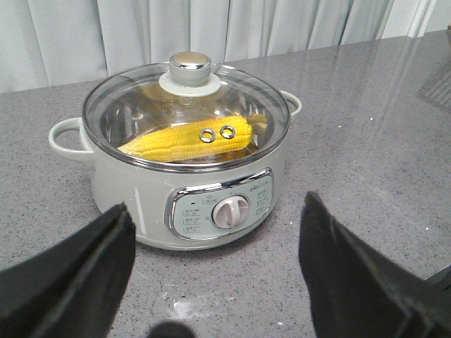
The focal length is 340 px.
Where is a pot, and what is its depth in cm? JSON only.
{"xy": [204, 188], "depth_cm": 32.7}
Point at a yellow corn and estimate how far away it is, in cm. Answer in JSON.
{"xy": [179, 142], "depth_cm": 43.4}
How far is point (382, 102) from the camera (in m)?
0.746
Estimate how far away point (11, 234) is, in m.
0.409
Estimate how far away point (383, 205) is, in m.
0.491
